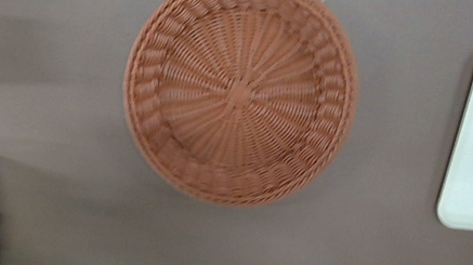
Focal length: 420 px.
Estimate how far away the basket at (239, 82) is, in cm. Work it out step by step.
Actual size ≈ 28.9 cm
Opposite edges: (125, 88), (356, 88)
Apparent size = 356 - 125 = 231 px
Depth = focal length · actual size / apparent size = 420 · 28.9 / 231 = 52.5 cm
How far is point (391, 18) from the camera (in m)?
0.551
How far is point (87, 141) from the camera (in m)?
0.607
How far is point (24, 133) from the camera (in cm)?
60.5
